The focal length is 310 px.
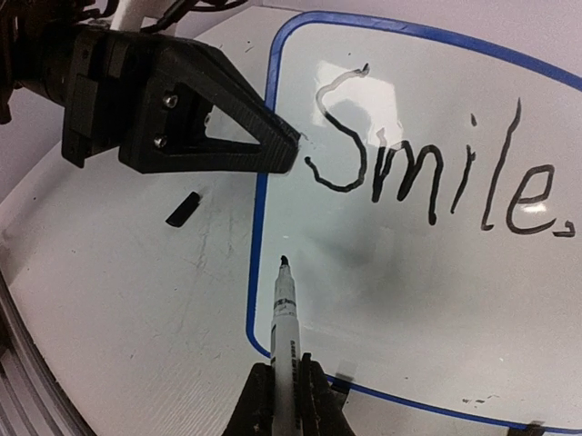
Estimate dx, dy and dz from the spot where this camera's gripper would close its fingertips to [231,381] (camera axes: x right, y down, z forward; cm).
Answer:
(-4.3, 7.4, 12.3)

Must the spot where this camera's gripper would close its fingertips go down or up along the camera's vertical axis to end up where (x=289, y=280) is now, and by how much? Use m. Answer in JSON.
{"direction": "up", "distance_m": 0.026}

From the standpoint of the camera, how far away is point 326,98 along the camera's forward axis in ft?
0.42

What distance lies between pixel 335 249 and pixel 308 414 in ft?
0.32

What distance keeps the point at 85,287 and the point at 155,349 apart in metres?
0.11

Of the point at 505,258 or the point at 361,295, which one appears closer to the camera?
the point at 505,258

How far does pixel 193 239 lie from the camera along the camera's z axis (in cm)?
28.9

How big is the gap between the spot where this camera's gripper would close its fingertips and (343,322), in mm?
83

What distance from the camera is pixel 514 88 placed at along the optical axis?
0.312ft

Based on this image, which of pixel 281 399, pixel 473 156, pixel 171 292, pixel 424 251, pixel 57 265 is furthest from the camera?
pixel 57 265

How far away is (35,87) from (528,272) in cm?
29.5

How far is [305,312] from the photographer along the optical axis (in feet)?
0.58

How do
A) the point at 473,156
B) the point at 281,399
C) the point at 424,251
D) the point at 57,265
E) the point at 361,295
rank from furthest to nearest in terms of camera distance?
the point at 57,265 → the point at 361,295 → the point at 424,251 → the point at 473,156 → the point at 281,399

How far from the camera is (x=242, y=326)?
0.24 metres

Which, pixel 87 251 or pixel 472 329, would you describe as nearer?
pixel 472 329

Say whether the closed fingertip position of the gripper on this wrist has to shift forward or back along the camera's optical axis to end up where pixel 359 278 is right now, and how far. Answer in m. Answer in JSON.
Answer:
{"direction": "forward", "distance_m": 0.062}

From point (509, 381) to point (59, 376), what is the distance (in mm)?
368

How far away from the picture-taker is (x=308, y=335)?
184 mm

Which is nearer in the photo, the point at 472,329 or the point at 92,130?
the point at 92,130

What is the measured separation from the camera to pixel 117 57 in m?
0.10

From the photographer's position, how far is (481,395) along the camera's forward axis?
0.498ft

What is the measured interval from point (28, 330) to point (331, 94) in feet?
1.20

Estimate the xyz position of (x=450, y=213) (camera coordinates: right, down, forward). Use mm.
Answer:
(73, -2, 126)

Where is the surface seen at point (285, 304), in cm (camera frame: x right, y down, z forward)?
(0.0, 3.1, 11.2)

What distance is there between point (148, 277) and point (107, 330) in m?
0.07

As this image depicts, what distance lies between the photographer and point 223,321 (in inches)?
9.63

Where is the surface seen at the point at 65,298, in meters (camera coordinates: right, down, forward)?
(-0.228, 0.083, 0.265)
